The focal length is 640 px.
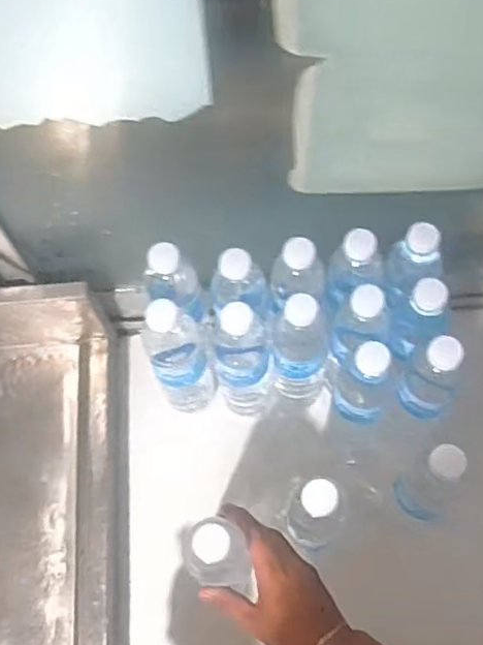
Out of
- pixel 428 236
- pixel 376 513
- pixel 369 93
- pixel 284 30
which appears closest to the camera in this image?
pixel 284 30

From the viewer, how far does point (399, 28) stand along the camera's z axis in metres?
0.51

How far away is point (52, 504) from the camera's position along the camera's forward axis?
71.1cm

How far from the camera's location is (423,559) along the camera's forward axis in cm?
70.5

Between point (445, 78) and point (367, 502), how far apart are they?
451mm

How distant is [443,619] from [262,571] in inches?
10.79

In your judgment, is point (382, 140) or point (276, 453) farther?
point (276, 453)

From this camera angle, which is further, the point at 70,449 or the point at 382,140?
the point at 70,449

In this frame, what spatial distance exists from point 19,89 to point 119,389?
376 mm

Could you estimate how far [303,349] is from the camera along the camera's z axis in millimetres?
685

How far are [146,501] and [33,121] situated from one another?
1.371 ft

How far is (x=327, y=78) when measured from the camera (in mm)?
540

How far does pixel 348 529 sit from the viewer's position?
73.0cm

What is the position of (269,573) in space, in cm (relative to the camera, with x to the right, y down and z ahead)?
(2.5, 22.4, 54.7)

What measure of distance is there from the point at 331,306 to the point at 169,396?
0.786 feet

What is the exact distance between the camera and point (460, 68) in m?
0.54

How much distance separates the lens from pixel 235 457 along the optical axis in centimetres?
76.5

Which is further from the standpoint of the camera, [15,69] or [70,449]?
[70,449]

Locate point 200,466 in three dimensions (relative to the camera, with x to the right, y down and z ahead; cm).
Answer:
(-5.0, 17.6, 76.3)

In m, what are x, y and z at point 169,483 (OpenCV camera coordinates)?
(-0.086, 0.194, 0.753)

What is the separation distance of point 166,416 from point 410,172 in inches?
15.50

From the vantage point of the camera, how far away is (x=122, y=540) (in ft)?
2.36

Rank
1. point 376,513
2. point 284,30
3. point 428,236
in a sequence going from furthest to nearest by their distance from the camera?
point 376,513 → point 428,236 → point 284,30
